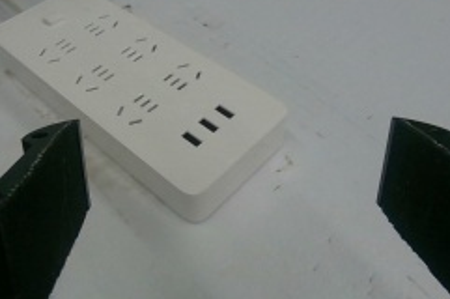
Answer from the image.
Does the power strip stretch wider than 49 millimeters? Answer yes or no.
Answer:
Yes.
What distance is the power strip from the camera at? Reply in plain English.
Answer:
The power strip sits 241 millimeters from the camera.
